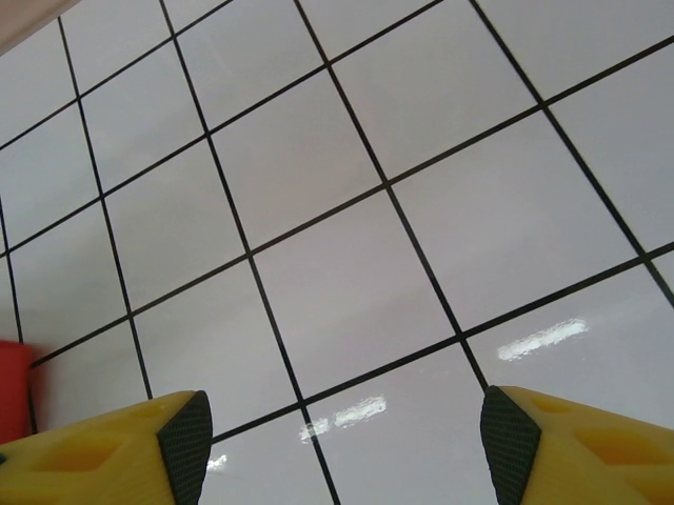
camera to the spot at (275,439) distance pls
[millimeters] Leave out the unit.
245
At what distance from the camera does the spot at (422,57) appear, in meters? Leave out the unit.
0.267
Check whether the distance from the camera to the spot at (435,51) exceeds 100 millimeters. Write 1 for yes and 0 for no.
1
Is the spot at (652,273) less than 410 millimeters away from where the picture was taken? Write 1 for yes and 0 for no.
1
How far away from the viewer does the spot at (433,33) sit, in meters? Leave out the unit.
0.268
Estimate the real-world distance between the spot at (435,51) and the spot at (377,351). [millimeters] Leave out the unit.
193
